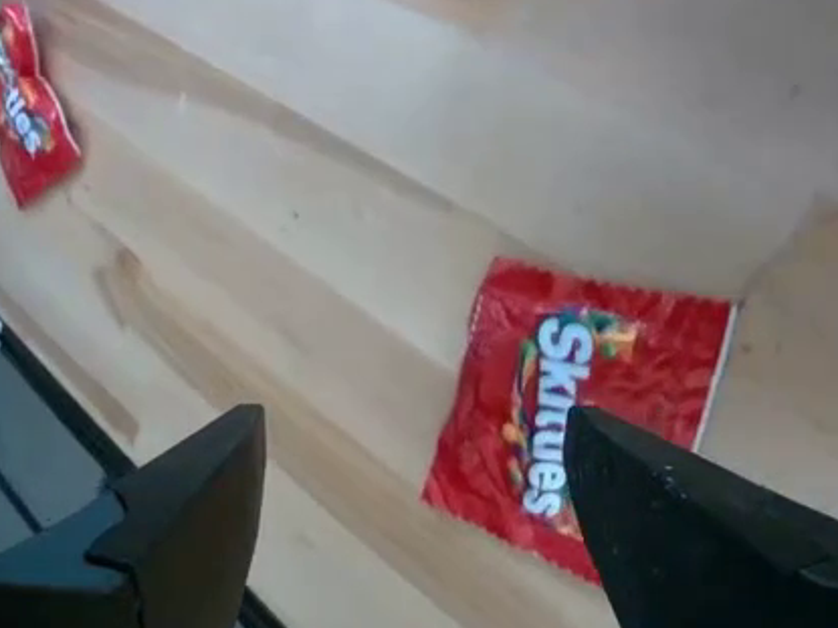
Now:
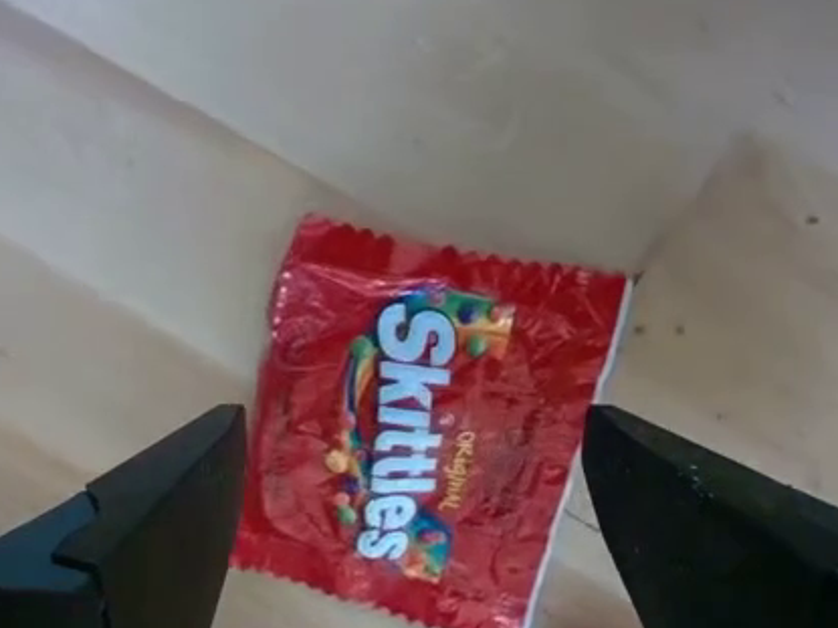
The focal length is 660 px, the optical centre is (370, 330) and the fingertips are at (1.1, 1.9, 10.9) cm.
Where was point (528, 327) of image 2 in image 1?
[648, 339]
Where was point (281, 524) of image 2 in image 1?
[471, 479]
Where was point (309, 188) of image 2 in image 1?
[500, 240]
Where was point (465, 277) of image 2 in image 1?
[602, 301]
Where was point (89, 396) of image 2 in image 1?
[354, 379]
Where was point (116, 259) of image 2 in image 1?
[376, 287]
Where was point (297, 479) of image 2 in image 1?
[482, 445]
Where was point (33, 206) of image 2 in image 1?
[331, 252]
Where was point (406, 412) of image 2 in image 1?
[558, 397]
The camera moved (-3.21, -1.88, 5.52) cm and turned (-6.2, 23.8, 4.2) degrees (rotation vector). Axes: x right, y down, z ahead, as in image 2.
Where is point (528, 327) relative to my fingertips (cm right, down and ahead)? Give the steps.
Same point in image 1: (648, 339)
Lens distortion: small
Corrected for the turn = (648, 339) rotated by (6.2, -23.8, -4.2) degrees = (357, 259)
Parallax in x = 357 − 528 = -171 px
Pixels from centre = 357 − 370 = -13 px
Depth = (focal length × move right − pixels from centre × move ahead) ÷ parallax = (660 × (-3.21) − (-13) × 5.52) ÷ (-171) = (-2118.6 − (-71.76)) ÷ (-171) = -2046.84 ÷ (-171) = 12.0 cm
Right of the camera = (x − centre x) × depth ÷ focal length = (528 − 370) × 12.0 ÷ 660 = 2.9 cm
Down from the camera = (y − centre y) × depth ÷ focal length = (327 − 330) × 12.0 ÷ 660 = -0.1 cm
Offset = (right, down, depth) − fingertips = (2.9, -0.1, 12.0) − (1.1, 1.9, 10.9) = (1.8, -2.0, 1.1) cm
Between the fingers? no
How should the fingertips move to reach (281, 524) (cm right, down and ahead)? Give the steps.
Same point in image 1: (471, 479)
Lens distortion: small
Corrected for the turn = (471, 479) rotated by (6.2, -23.8, -4.2) degrees = (201, 409)
Parallax in y = 409 − 524 = -115 px
Pixels from centre = 409 − 330 = 79 px
Depth = (focal length × move down − pixels from centre × move ahead) ÷ parallax = (660 × (-1.88) − 79 × 5.52) ÷ (-115) = (-1240.8 − 436.08) ÷ (-115) = -1676.88 ÷ (-115) = 14.6 cm
Right of the camera = (x − centre x) × depth ÷ focal length = (281 − 370) × 14.6 ÷ 660 = -2.0 cm
Down from the camera = (y − centre y) × depth ÷ focal length = (524 − 330) × 14.6 ÷ 660 = 4.3 cm
Offset = (right, down, depth) − fingertips = (-2.0, 4.3, 14.6) − (1.1, 1.9, 10.9) = (-3.1, 2.4, 3.7) cm
Between the fingers? no
